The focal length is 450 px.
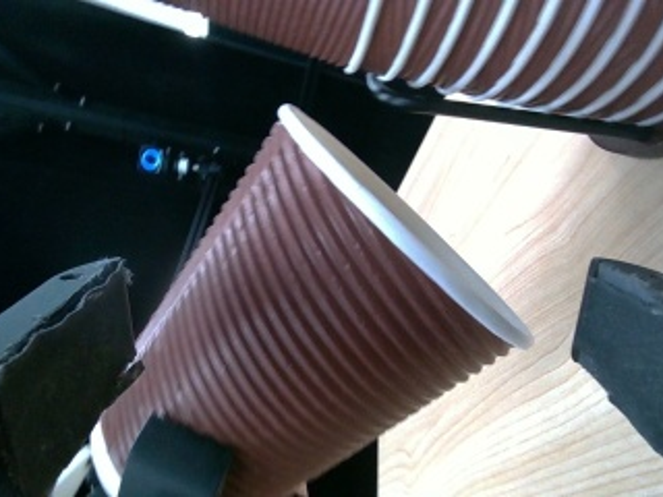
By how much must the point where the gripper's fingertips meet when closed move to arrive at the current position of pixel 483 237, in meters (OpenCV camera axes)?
(0.115, -0.015, 0.247)

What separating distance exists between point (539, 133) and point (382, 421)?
265 mm

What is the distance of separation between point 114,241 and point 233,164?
1.437 ft

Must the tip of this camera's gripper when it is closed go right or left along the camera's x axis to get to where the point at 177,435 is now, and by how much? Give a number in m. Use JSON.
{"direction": "left", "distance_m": 0.043}

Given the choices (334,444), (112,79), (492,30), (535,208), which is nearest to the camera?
(334,444)

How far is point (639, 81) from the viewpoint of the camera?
6.81 inches

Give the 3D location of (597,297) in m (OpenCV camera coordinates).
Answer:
(0.049, 0.009, 0.084)

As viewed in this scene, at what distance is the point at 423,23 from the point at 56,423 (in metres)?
0.161

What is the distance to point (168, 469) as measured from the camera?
0.104 meters

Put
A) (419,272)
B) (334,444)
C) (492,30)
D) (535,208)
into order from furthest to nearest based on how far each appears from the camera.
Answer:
(535,208) → (492,30) → (334,444) → (419,272)

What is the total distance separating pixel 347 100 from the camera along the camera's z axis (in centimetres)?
141.9

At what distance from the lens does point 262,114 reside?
1.449 meters

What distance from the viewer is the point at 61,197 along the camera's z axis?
1.271 meters

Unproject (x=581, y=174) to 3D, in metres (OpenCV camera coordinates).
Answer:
(0.140, -0.041, 0.257)

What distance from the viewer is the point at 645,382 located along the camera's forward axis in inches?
2.95

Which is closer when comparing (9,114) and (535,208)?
(535,208)

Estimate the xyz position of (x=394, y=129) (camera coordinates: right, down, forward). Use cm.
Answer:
(20.7, -39.3, 149.4)

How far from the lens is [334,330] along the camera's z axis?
0.095 m

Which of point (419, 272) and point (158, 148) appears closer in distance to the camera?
point (419, 272)

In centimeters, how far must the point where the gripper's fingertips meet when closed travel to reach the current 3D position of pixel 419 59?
10.4

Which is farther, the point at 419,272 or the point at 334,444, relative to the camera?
the point at 334,444

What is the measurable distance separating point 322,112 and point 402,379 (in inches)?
56.22

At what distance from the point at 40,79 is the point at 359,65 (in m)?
1.481

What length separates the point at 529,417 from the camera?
0.842 feet

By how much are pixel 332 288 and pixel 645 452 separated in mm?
168

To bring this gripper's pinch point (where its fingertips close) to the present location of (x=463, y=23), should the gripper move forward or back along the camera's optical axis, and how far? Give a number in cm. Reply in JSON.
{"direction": "forward", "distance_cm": 4.7}

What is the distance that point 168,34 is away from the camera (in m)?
1.266
